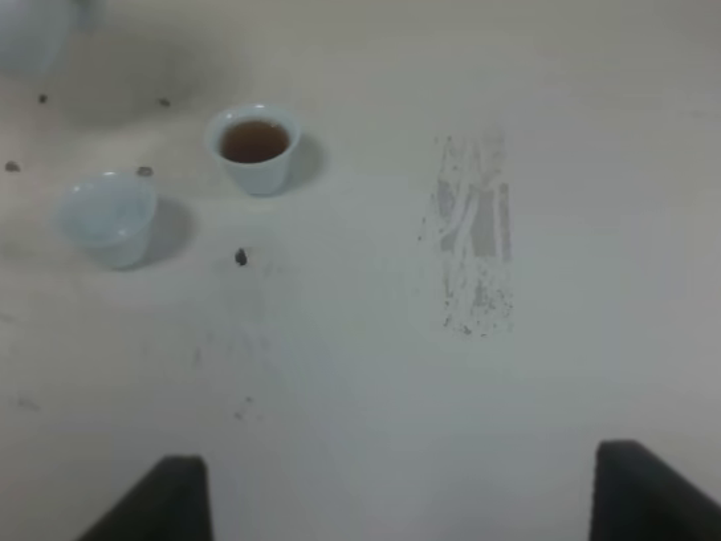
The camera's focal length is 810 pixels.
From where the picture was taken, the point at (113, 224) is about 48.4 cm away.
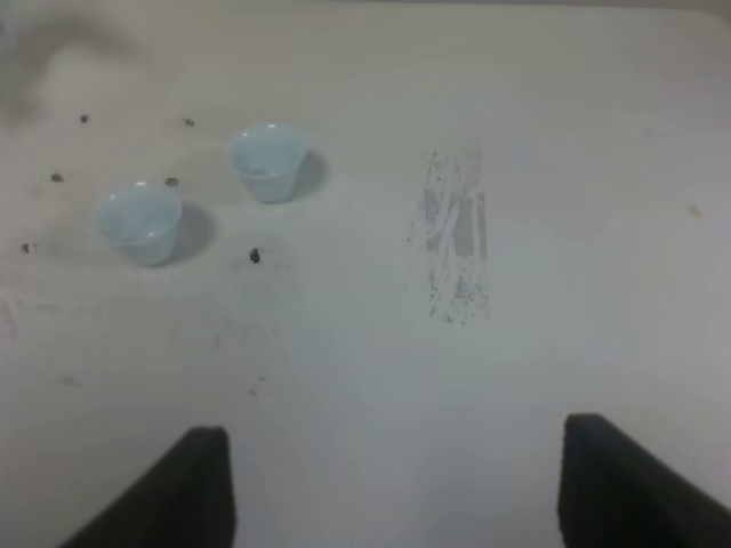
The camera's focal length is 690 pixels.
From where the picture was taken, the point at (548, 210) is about 52.0 cm away.
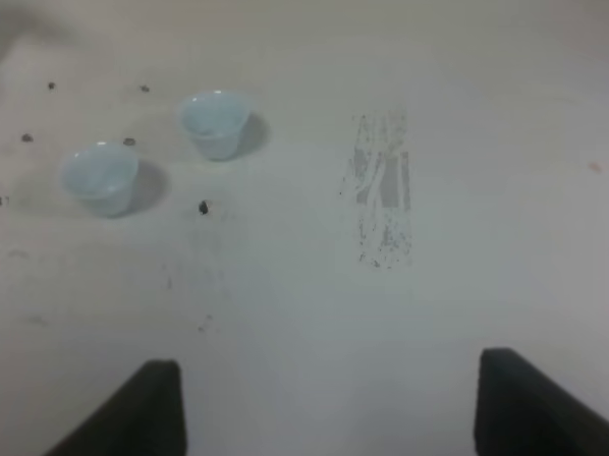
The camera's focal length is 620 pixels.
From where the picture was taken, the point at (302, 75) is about 59.1 cm away.
